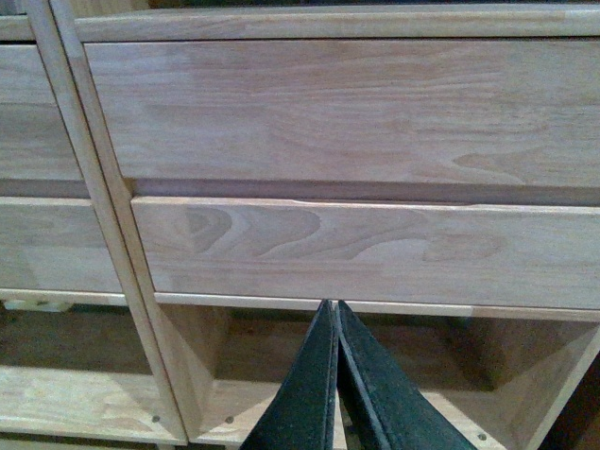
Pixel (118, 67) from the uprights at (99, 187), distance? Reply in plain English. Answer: Just about 131 mm.
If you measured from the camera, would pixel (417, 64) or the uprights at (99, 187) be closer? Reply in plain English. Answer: Going with pixel (417, 64).
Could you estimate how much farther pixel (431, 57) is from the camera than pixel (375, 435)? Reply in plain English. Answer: That's about 244 mm.
